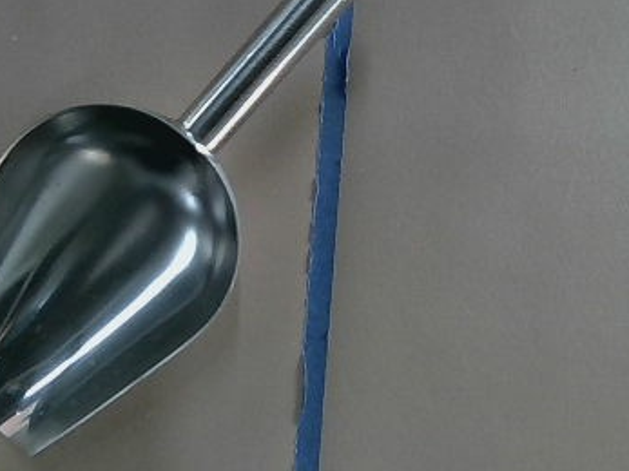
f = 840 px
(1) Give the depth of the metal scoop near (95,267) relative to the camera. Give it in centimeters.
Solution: 31.3
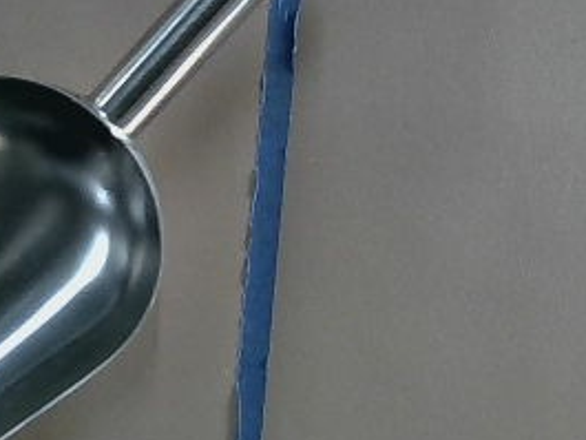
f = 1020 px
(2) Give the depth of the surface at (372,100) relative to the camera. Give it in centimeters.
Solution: 34.5
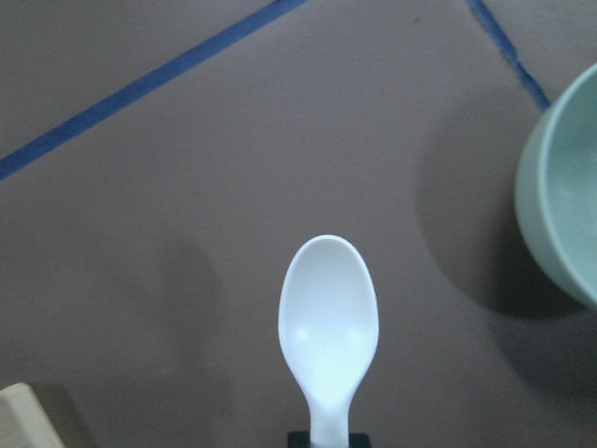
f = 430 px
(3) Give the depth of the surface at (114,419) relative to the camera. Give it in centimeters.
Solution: 21.5
